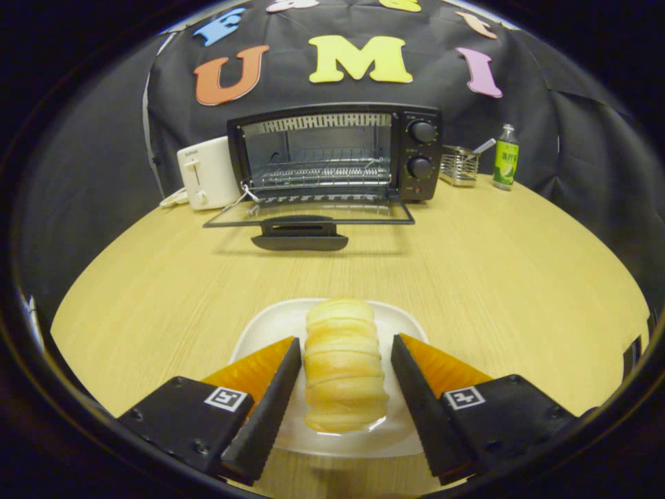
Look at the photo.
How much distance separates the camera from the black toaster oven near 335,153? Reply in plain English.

About 51.4 centimetres from the camera.

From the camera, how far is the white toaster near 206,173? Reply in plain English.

It's roughly 35.9 centimetres from the lens.

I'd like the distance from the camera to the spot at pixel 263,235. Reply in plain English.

Depth: 25.4 centimetres.

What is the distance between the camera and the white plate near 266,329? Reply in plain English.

The camera is 16.9 centimetres from the white plate near 266,329.

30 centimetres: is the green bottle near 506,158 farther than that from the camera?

Yes.

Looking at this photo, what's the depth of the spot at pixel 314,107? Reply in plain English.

The depth is 25.9 centimetres.

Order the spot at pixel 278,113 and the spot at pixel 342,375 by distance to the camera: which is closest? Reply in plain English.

The closer one is the spot at pixel 342,375.

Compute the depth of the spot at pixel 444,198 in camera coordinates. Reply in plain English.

It's 39.4 centimetres away.

